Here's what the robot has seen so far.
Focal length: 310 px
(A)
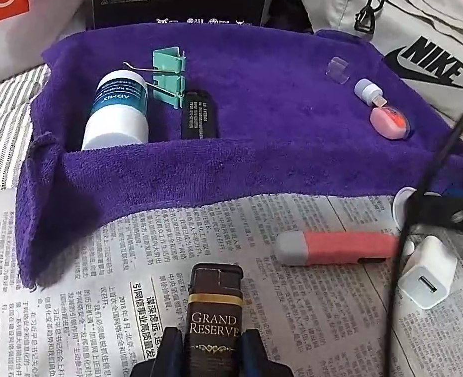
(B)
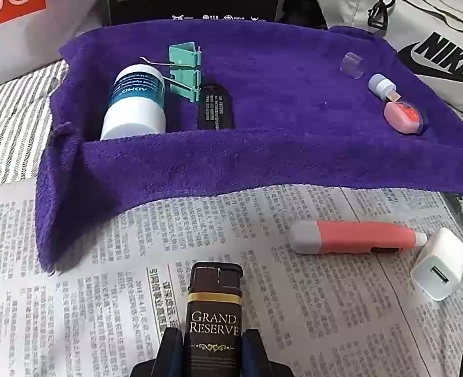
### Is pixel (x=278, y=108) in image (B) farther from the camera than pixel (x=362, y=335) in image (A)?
yep

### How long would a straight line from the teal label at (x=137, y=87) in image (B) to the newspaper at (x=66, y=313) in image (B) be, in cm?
13.1 centimeters

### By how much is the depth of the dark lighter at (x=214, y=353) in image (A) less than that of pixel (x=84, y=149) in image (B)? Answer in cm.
3.0 centimeters

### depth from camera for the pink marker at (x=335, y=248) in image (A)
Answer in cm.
14.7 centimeters

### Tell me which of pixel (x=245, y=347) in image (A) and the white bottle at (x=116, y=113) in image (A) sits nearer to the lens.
pixel (x=245, y=347) in image (A)

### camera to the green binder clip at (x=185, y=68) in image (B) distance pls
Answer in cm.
21.2 centimeters

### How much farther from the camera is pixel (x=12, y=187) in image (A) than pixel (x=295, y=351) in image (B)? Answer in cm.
4.3 centimeters

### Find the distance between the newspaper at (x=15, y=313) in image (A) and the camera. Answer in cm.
10.7 centimeters

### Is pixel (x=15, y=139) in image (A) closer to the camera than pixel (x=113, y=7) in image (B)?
yep

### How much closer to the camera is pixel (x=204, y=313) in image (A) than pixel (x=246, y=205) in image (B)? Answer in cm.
5.4 centimeters

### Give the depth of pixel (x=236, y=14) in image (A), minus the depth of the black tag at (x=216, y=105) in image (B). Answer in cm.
15.2 centimeters

